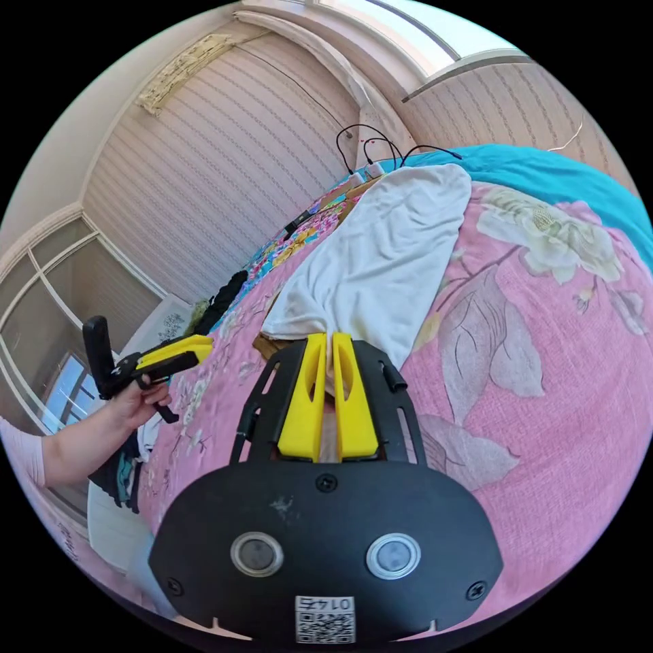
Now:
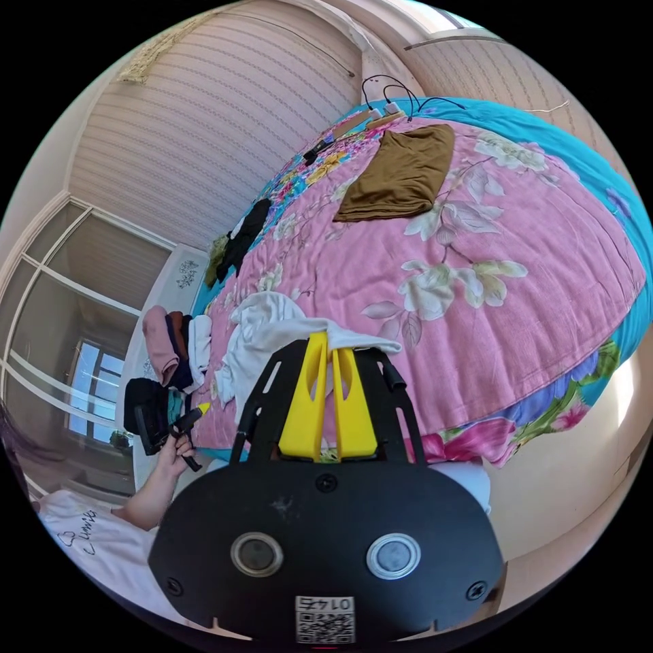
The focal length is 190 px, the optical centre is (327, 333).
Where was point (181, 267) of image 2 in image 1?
[167, 320]
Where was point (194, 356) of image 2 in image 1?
[142, 432]
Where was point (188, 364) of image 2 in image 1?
[135, 438]
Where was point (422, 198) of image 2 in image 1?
hidden
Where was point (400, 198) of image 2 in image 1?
hidden
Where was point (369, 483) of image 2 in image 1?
on the gripper
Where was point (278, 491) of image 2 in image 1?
on the gripper
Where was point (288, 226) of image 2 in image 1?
[229, 326]
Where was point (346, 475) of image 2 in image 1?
on the gripper
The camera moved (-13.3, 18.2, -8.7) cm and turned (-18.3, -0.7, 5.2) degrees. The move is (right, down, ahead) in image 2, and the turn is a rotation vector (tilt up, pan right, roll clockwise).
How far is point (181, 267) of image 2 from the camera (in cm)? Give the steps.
Same point in image 1: (167, 320)
Lens distortion: too large to triangulate
Depth ≈ 140.5 cm
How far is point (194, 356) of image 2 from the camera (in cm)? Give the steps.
Same point in image 1: (142, 432)
Lens distortion: too large to triangulate
Depth ≈ 65.7 cm
